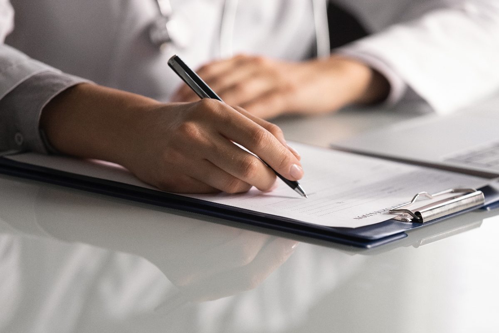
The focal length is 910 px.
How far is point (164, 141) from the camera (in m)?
0.631
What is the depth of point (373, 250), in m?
0.568
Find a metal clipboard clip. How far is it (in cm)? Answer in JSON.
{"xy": [439, 205], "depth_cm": 61.1}
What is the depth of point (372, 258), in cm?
55.6
